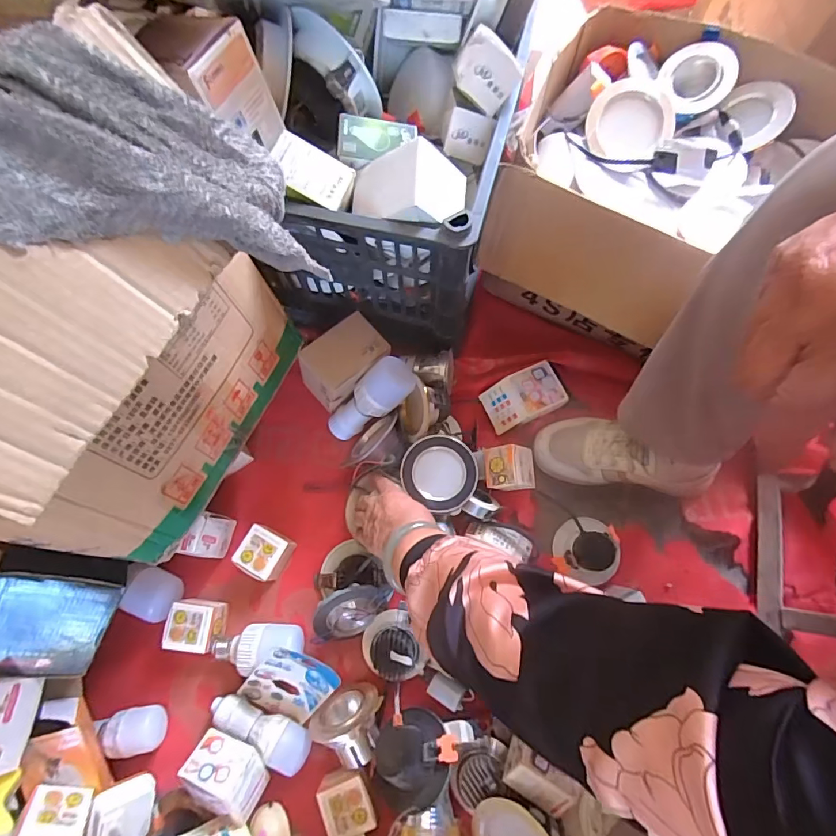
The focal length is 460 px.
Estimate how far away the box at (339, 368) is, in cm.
61.8
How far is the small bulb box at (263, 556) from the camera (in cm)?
60.5
